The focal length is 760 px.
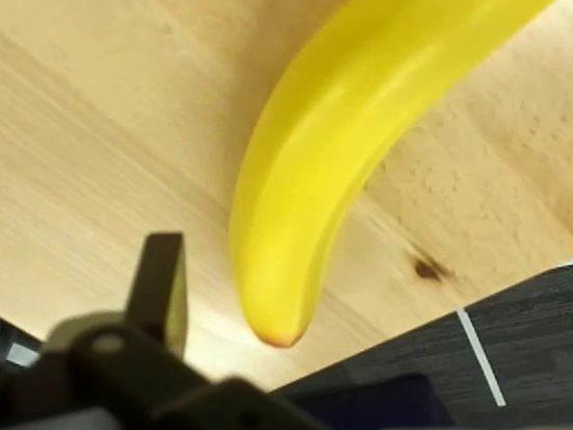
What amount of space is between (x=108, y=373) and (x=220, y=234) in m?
0.171

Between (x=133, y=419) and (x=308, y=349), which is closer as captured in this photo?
(x=133, y=419)

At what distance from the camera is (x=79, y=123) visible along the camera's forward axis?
0.818ft

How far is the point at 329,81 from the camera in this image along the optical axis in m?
0.194

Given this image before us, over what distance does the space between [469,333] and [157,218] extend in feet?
4.132

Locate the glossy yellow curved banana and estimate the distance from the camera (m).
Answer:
(358,91), 0.191 m

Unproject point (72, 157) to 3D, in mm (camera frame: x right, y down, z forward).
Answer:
(-73, -19, 260)

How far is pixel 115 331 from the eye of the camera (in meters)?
0.111

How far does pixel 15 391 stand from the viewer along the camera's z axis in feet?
0.341

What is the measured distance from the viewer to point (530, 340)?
1461 millimetres

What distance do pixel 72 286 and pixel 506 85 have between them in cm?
18.0

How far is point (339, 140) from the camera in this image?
0.200 metres

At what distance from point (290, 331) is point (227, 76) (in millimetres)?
86

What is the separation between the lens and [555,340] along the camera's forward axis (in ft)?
4.755

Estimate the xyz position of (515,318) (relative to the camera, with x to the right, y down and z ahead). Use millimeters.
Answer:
(427, 193, 1423)

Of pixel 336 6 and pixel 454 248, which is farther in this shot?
pixel 454 248

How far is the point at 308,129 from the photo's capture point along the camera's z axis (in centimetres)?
20.1

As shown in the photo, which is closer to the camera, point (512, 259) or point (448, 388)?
point (512, 259)
